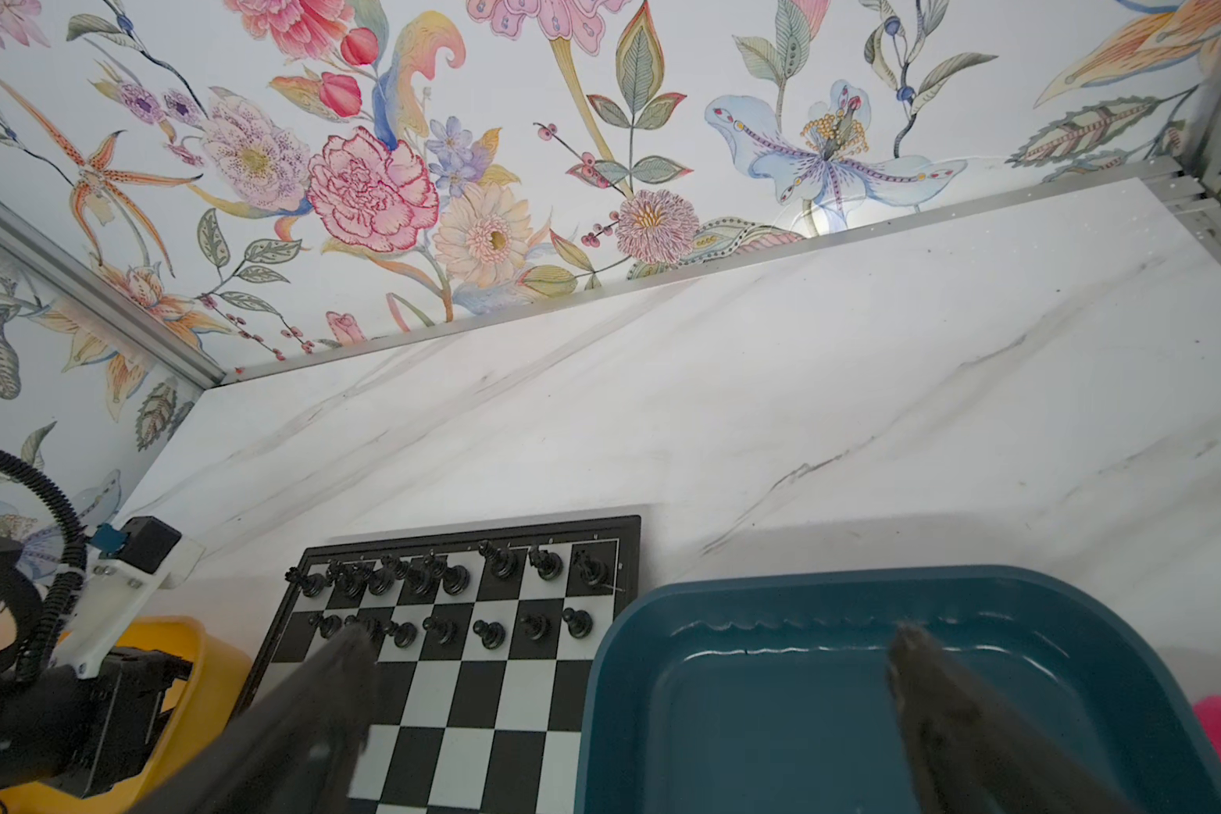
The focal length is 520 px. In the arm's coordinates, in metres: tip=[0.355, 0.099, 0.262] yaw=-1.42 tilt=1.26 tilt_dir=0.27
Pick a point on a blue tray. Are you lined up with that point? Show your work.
Blue tray: at (869, 731)
Going straight down, the gripper lands at: (792, 810)
Offset right in the picture ~ 0.045 m
Offset up in the picture ~ 0.028 m
Picture right, in the arm's axes = (cos(yaw), sin(yaw)) = (cos(-1.42), sin(-1.42)) = (0.150, -0.989)
Picture up, in the arm's axes = (-sin(yaw), cos(yaw)) = (0.989, 0.150)
Move = offset right * picture right + offset up * picture up = 0.045 * (0.150, -0.989) + 0.028 * (0.989, 0.150) = (0.034, -0.040) m
Target = tip + move = (0.355, 0.099) + (0.034, -0.040) = (0.389, 0.059) m
Length of the move = sqrt(0.034**2 + (-0.040)**2) = 0.052 m
Lined up (within 0.02 m)? 0.052 >= 0.02, so no
